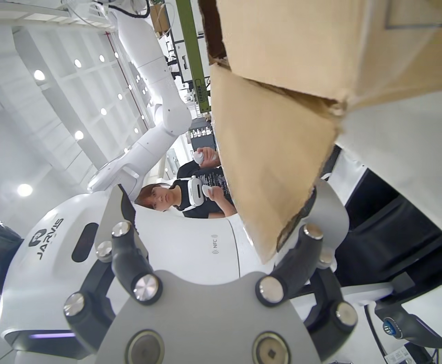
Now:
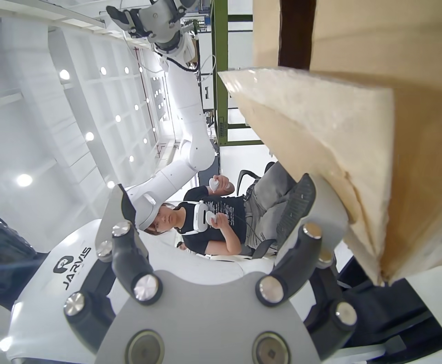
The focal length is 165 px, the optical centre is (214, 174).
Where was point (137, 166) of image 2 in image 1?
hidden
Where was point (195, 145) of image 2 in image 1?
[167, 107]
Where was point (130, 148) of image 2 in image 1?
[122, 141]
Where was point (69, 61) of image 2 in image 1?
[41, 60]
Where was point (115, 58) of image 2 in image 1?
[87, 48]
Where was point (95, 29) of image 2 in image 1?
[59, 20]
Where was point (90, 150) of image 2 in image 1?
[83, 149]
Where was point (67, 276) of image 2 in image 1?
[41, 247]
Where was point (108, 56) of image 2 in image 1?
[80, 47]
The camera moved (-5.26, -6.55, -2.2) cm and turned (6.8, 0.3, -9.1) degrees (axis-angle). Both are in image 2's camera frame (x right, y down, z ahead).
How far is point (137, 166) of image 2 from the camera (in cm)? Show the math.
Match in image 1: hidden, so can't triangulate
Depth ≈ 632.7 cm
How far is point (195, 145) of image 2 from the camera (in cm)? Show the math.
Match in image 1: (167, 107)
Lens distortion: small
Without the rotation = (167, 107) rotated by (-6.8, -0.3, 9.1) degrees = (177, 122)
Disparity in y = 122 - 145 = -23 px
Pixels from centre = 122 - 174 = -52 px
Depth = (focal length · move down - pixels from centre · move ahead) / disparity = (165 · (-6.55) - (-52) · (-2.2)) / (-23) = (-1080.75 - 114.4) / (-23) = -1195.15 / (-23) = 52.0 cm
